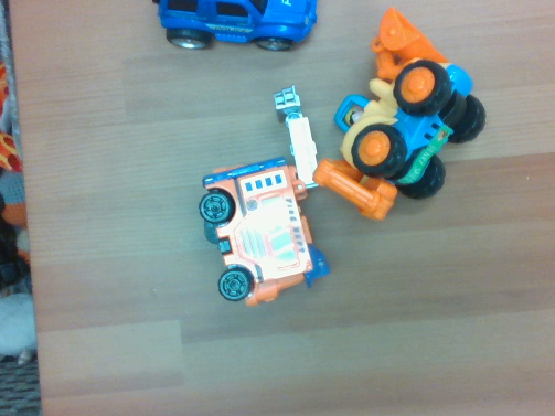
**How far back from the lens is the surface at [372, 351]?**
It's about 43.9 centimeters away.

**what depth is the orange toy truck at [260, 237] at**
Roughly 40.4 centimeters.

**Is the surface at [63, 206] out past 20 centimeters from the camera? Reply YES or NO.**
YES

